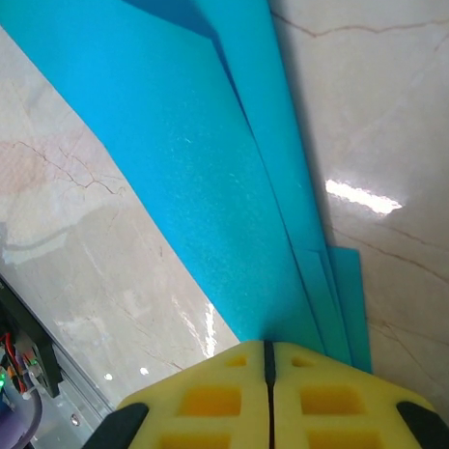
the teal sheet at <170, 71> lateral side:
left
EE-frame vertical error the teal sheet at <170, 71>:
up 66 mm
depth to the teal sheet at <170, 71>:
73 mm
